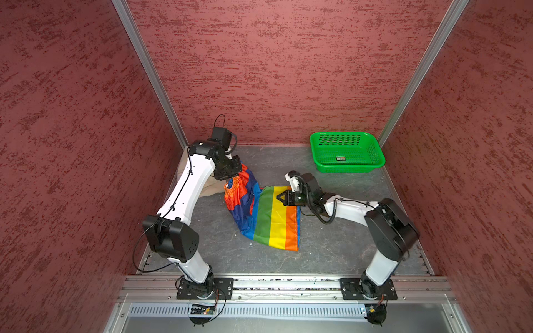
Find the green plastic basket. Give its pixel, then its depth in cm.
(357, 152), 121.2 cm
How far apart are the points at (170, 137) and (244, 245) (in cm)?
70.7
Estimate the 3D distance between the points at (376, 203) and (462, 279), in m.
0.536
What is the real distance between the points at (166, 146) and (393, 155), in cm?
124.0
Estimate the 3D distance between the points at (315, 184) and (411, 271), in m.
0.537
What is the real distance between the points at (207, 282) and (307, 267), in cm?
38.3
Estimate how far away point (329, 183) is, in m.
1.078
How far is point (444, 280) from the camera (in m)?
0.792
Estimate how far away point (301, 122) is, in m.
1.138
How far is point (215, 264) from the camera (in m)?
0.812
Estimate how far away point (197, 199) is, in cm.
51.7
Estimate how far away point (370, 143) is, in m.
1.177
